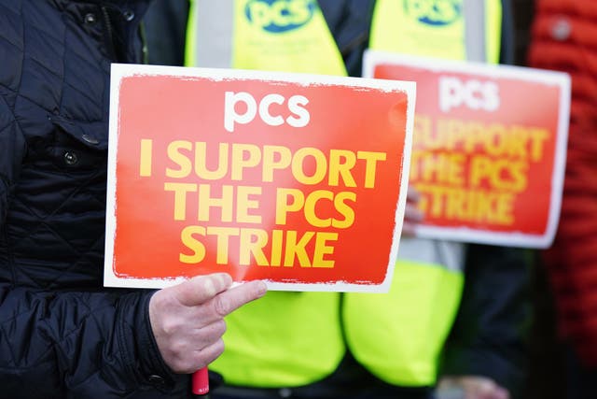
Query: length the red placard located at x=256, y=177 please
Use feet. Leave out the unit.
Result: 1.3
